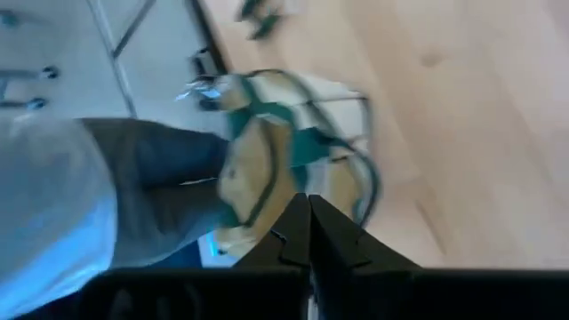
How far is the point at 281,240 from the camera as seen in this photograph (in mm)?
69

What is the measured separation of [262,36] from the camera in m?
0.391

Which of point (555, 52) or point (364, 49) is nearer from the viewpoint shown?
point (555, 52)

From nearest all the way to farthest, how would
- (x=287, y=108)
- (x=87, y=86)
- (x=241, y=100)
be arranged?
(x=287, y=108) < (x=241, y=100) < (x=87, y=86)

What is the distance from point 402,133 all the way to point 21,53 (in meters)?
3.982

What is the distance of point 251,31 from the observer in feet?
1.319

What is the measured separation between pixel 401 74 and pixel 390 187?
121 millimetres

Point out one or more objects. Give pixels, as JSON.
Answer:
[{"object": "bag", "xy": [293, 169]}]

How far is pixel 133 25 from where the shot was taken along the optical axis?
1953 millimetres

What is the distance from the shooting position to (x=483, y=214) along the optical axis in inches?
10.71

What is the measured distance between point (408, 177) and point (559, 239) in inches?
5.09

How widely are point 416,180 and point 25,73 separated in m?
3.798

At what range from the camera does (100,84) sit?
2.352 metres

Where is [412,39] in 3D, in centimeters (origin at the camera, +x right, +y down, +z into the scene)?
(13.0, -11.9, 28.7)

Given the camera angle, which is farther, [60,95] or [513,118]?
[60,95]

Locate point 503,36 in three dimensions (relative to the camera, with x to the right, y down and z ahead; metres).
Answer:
(0.191, -0.105, 0.247)

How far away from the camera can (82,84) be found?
2535mm

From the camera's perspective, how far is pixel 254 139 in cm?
29.6
